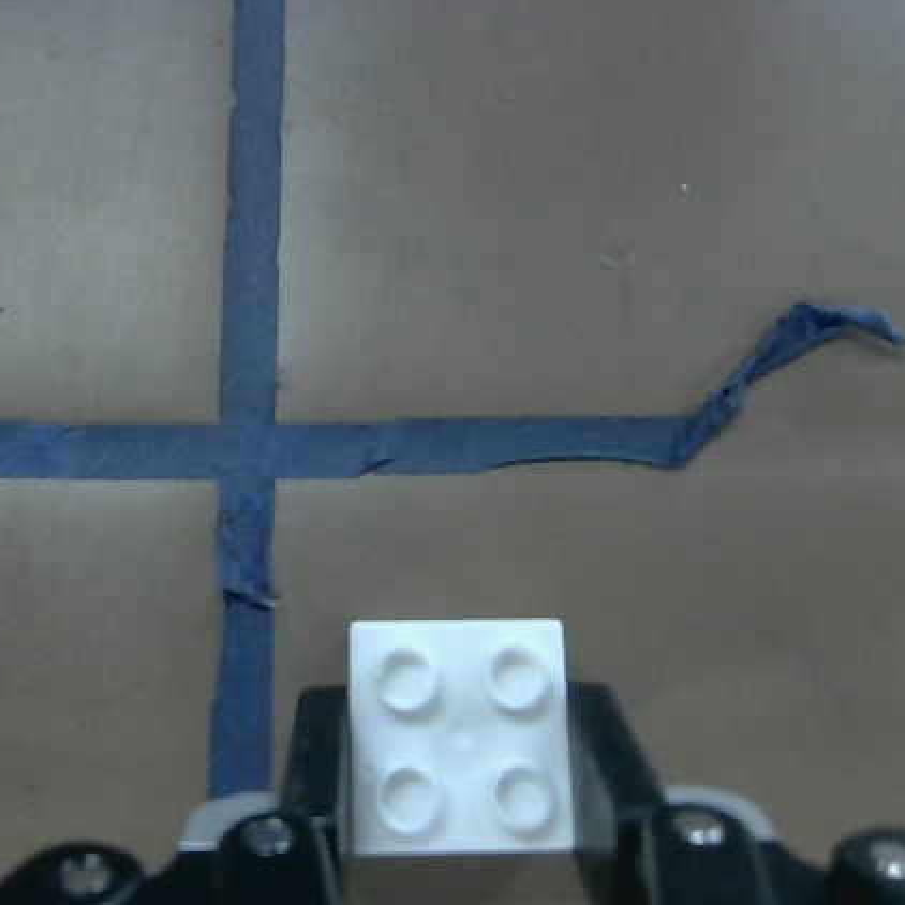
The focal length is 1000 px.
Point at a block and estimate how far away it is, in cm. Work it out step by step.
Pixel: (455, 700)
Edge pixels: (457, 621), (462, 853)
Span in pixels = √((462 − 457)² + (853 − 621)²) = 232 px
Actual span ≈ 3.2 cm
Depth = focal length × actual span ÷ span in pixels = 1000 × 3.2 ÷ 232 = 13.8 cm
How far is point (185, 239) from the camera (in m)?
0.187
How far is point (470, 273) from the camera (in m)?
0.187
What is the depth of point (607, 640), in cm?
16.8
